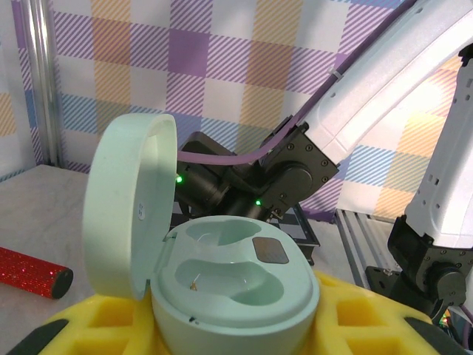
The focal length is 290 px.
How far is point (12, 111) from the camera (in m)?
0.627
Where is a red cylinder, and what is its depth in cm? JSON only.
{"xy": [38, 276], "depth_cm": 34.7}
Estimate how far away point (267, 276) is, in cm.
6.8
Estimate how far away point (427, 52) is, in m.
0.238
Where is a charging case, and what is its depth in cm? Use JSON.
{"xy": [232, 284], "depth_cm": 6.9}
